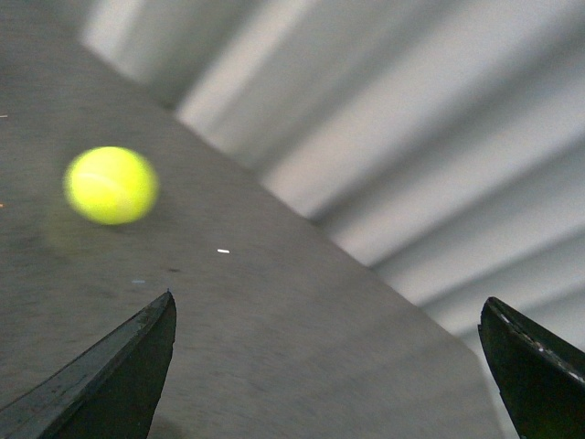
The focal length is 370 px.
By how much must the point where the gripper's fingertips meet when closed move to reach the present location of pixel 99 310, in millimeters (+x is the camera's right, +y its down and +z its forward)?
(-169, 50, 200)

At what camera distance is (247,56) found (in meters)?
0.44

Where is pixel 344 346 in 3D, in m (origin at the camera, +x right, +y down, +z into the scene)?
(0.072, 0.171, 0.510)

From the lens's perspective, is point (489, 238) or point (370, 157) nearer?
point (370, 157)

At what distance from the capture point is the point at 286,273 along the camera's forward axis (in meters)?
0.52

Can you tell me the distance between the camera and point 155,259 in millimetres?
370

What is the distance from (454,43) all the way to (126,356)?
46.1 centimetres

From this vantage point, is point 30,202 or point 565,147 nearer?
point 30,202

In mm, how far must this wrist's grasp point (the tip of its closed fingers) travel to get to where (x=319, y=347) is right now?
398

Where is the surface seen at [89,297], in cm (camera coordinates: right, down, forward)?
(-17.0, 6.1, 30.1)

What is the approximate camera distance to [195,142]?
526 millimetres

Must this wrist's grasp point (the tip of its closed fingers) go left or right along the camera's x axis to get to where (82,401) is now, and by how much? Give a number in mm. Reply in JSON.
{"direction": "left", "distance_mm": 45}

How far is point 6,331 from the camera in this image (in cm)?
24.9

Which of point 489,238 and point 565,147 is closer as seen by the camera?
point 565,147

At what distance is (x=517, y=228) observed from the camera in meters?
0.56

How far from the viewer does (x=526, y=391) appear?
82 mm

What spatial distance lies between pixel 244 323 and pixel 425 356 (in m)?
0.41

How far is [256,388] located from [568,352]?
0.34 m

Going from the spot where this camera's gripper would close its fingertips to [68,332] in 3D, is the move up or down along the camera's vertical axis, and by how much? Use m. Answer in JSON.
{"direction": "down", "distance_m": 0.060}

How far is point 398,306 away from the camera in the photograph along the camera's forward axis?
0.69m

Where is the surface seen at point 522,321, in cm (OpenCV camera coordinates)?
(5.5, 2.3, 8.6)

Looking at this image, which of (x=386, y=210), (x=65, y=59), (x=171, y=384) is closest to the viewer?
(x=171, y=384)

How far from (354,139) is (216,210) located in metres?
0.21

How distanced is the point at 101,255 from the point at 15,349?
0.10m

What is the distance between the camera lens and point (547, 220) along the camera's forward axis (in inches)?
21.41

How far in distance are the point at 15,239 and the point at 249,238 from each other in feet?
0.88

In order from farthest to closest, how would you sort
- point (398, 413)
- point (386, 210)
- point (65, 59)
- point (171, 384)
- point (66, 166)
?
1. point (386, 210)
2. point (398, 413)
3. point (65, 59)
4. point (66, 166)
5. point (171, 384)
